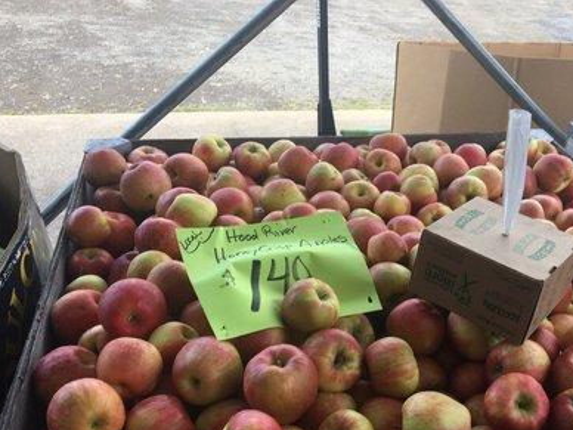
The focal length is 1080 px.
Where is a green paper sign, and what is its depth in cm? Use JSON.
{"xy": [272, 269], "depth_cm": 123.8}
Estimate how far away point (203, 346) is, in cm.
113.4
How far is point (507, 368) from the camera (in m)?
1.141
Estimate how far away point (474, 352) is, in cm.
119.3
